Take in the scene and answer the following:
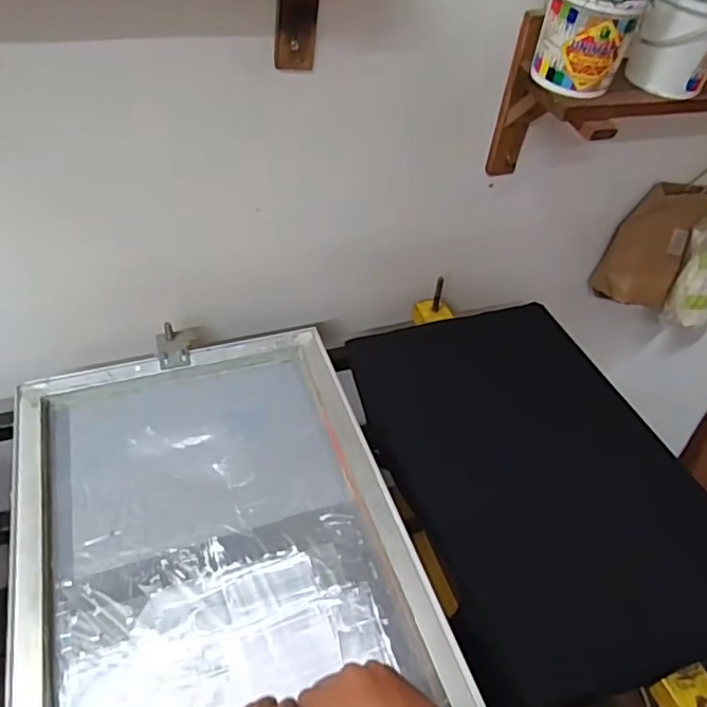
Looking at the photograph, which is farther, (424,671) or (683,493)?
(683,493)

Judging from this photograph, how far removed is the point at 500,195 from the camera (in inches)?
42.74

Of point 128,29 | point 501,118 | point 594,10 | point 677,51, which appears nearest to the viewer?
point 594,10

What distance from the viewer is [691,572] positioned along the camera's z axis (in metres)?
0.871

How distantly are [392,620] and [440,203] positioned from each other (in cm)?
71.9

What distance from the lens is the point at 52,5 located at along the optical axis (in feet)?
2.647

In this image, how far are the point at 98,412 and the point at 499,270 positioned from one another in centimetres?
77.0

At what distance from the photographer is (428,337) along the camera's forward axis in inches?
43.68

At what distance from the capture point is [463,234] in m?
1.116

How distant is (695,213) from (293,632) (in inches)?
44.31

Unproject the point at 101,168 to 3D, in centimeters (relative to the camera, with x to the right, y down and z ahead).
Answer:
(-42.0, -30.7, 100.0)

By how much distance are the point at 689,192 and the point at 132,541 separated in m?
1.207

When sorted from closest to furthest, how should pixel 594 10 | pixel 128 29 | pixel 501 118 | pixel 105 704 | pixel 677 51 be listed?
pixel 105 704
pixel 594 10
pixel 677 51
pixel 128 29
pixel 501 118

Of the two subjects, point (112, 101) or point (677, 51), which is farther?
point (112, 101)

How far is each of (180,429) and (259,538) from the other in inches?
8.68

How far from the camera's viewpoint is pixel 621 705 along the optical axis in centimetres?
138.1

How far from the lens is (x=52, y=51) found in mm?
843

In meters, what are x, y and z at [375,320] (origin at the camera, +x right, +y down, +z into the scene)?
(0.047, -0.070, 1.263)

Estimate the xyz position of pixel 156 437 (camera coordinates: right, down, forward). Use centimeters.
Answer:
(-28.8, 12.4, 86.6)

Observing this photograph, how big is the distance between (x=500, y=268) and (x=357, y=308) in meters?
0.302

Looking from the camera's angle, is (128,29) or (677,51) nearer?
(677,51)

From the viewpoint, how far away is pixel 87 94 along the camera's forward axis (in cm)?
90.7

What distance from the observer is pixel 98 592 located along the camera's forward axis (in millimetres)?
702
